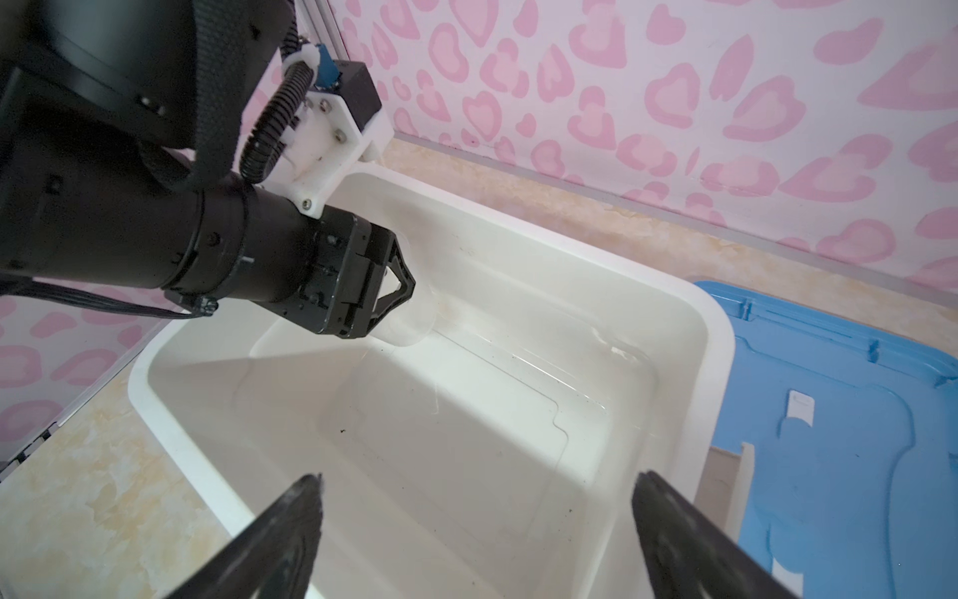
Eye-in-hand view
Measured from the camera, the blue lid near (853, 497) is 269 mm away.
Relative to the end effector, the blue lid near (853, 497) falls on the right.
In the gripper's camera frame, the direction toward the blue lid near (853, 497) is down.
